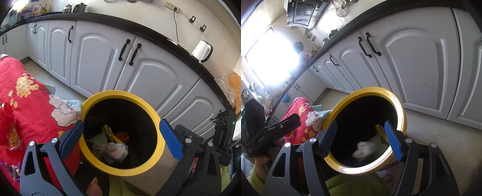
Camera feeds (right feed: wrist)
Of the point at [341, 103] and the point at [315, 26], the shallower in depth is the point at [341, 103].
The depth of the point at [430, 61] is 9.9 inches.
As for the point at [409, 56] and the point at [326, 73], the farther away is the point at [326, 73].
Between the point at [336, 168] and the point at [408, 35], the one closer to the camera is the point at [336, 168].
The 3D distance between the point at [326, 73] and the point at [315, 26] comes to 43.8 inches.
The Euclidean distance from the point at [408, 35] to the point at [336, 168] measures 17.8 inches.
